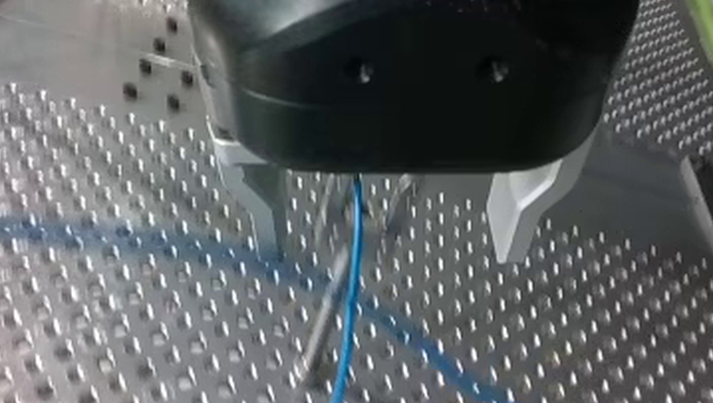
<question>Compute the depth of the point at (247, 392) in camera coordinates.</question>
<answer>30 centimeters.</answer>
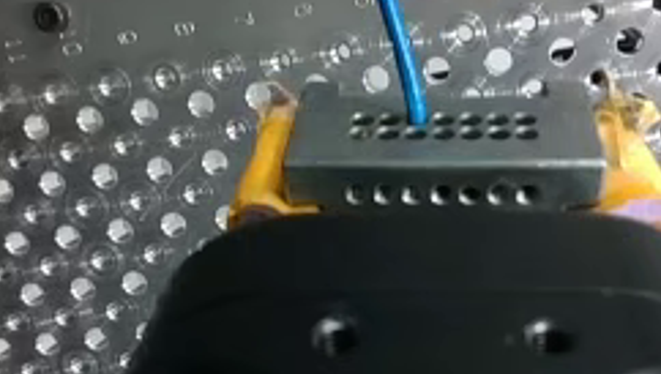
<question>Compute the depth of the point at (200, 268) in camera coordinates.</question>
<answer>9 centimeters.</answer>
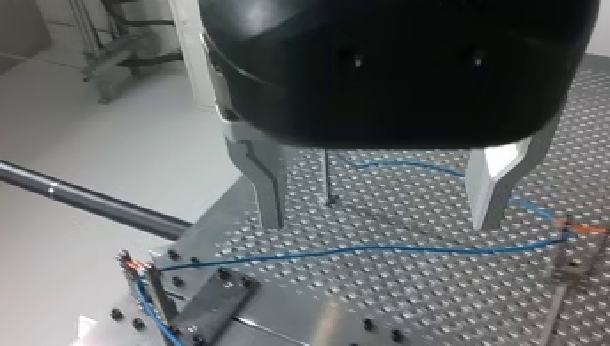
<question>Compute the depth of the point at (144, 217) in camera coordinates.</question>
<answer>72 centimeters.</answer>
